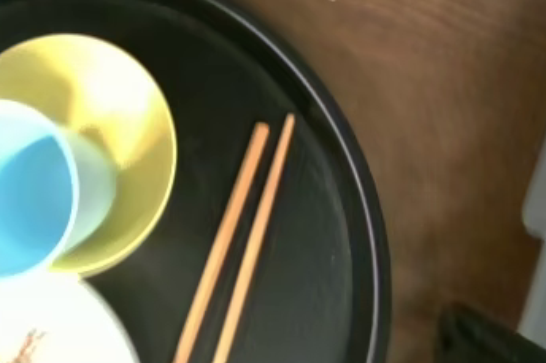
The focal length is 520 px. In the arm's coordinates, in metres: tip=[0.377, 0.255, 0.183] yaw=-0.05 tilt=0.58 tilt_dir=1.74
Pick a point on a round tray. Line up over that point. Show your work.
Round tray: at (234, 78)
Spot straight below the gripper: (250, 247)
Error right in the picture ≈ -0.009 m
Error up in the picture ≈ 0.095 m
Picture right, in the arm's axes = (cos(yaw), sin(yaw)) = (cos(-0.05), sin(-0.05)) = (0.999, -0.050)
Picture up, in the arm's axes = (-sin(yaw), cos(yaw)) = (0.050, 0.999)
Move = error right × picture right + error up × picture up = -0.009 × (0.999, -0.050) + 0.095 × (0.050, 0.999) = (-0.004, 0.095) m
Target = tip + move = (0.377, 0.255) + (-0.004, 0.095) = (0.373, 0.350) m
Length of the move = √((-0.004)² + 0.095²) = 0.095 m
Already lined up (within 0.02 m)? 0.095 ≥ 0.02, so no
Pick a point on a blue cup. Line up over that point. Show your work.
Blue cup: at (11, 179)
Spot straight below the gripper: (250, 247)
Error right in the picture ≈ -0.129 m
Error up in the picture ≈ 0.035 m
Picture right, in the arm's axes = (cos(yaw), sin(yaw)) = (cos(-0.05), sin(-0.05)) = (0.999, -0.050)
Picture up, in the arm's axes = (-sin(yaw), cos(yaw)) = (0.050, 0.999)
Move = error right × picture right + error up × picture up = -0.129 × (0.999, -0.050) + 0.035 × (0.050, 0.999) = (-0.127, 0.041) m
Target = tip + move = (0.377, 0.255) + (-0.127, 0.041) = (0.250, 0.296) m
Length of the move = √((-0.127)² + 0.041²) = 0.133 m
Already lined up (within 0.02 m)? 0.133 ≥ 0.02, so no
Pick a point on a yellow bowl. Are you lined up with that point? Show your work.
Yellow bowl: at (69, 75)
Spot straight below the gripper: (250, 247)
Error right in the picture ≈ -0.093 m
Error up in the picture ≈ 0.088 m
Picture right, in the arm's axes = (cos(yaw), sin(yaw)) = (cos(-0.05), sin(-0.05)) = (0.999, -0.050)
Picture up, in the arm's axes = (-sin(yaw), cos(yaw)) = (0.050, 0.999)
Move = error right × picture right + error up × picture up = -0.093 × (0.999, -0.050) + 0.088 × (0.050, 0.999) = (-0.089, 0.093) m
Target = tip + move = (0.377, 0.255) + (-0.089, 0.093) = (0.288, 0.348) m
Length of the move = √((-0.089)² + 0.093²) = 0.129 m
Lined up (within 0.02 m)? 0.129 ≥ 0.02, so no
